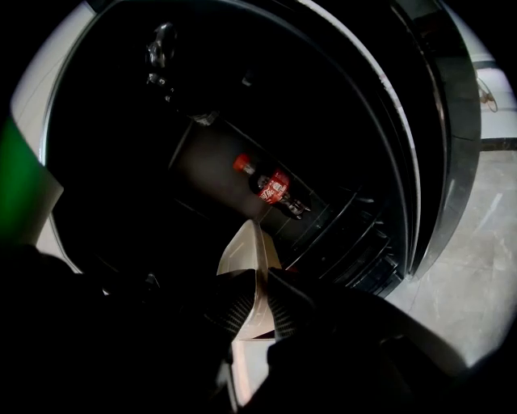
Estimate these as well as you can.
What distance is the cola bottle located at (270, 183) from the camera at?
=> Roughly 193 mm.
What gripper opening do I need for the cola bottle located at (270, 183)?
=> Roughly 60 mm.
